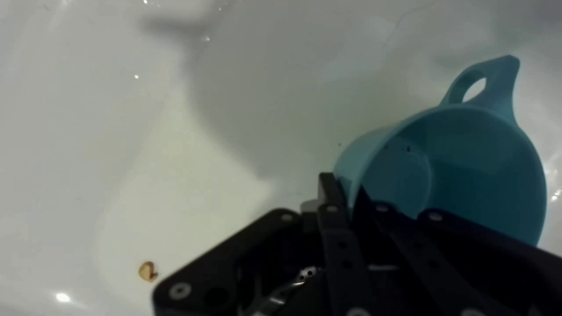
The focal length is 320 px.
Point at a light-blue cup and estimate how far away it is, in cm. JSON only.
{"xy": [451, 161], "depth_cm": 19.0}
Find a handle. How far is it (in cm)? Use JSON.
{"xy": [498, 69], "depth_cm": 19.8}
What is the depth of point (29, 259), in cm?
23.5
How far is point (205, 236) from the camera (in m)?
0.239
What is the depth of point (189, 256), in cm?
24.4
